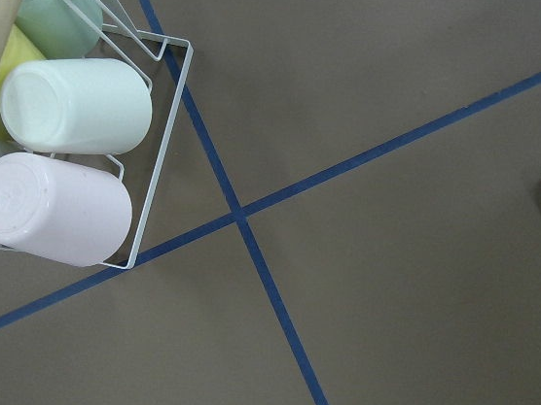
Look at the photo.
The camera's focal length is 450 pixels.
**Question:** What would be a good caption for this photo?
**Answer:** Pastel cups lie on their sides in a white wire rack on a surface marked with crossing blue lines.

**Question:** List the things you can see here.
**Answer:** pastel cups, white wire rack, grey-brown surface, blue lines

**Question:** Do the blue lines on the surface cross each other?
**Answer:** Yes, two blue lines cross near the middle of the photo.

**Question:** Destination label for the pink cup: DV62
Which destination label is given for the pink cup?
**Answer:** The pink cup's destination label is DV62.

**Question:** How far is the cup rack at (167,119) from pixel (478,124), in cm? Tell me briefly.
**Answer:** They're about 29.1 cm apart.

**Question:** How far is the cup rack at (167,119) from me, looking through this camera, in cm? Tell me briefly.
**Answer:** Depth: 43.7 cm.

